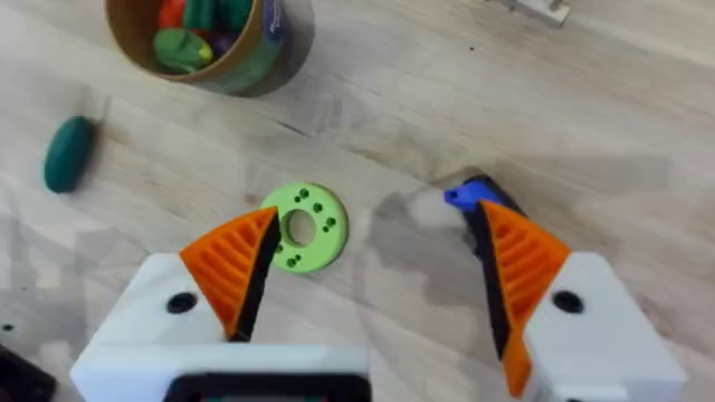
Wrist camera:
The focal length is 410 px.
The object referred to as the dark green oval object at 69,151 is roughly 0.087 metres long.
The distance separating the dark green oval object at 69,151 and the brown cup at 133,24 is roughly 0.170 metres.
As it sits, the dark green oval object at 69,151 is 0.032 metres tall.
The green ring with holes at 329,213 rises 0.021 metres from the tabletop.
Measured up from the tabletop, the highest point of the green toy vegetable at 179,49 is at 0.099 metres.
